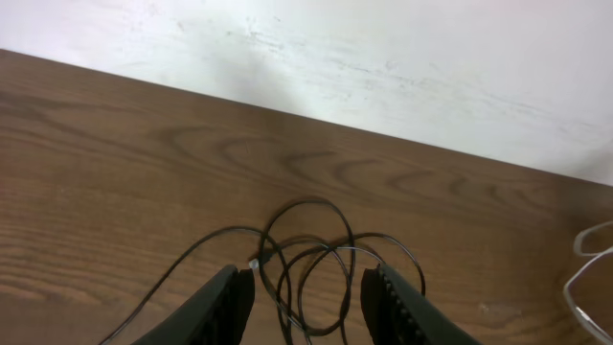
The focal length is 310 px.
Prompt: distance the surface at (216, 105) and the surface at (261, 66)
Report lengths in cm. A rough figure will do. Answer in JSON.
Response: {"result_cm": 12}

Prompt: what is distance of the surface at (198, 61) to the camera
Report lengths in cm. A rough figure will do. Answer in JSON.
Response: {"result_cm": 49}

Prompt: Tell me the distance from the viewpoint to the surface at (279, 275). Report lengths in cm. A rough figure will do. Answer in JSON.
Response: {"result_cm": 45}

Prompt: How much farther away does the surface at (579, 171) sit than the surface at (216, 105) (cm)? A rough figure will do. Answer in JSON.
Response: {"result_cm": 14}

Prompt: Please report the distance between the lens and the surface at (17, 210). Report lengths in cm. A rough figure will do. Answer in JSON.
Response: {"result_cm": 40}

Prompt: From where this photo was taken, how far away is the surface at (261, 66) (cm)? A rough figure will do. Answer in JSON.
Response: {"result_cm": 49}

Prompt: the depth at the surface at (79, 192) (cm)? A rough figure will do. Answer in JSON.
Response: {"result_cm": 42}

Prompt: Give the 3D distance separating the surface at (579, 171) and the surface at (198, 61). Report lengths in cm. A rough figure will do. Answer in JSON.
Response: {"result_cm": 83}

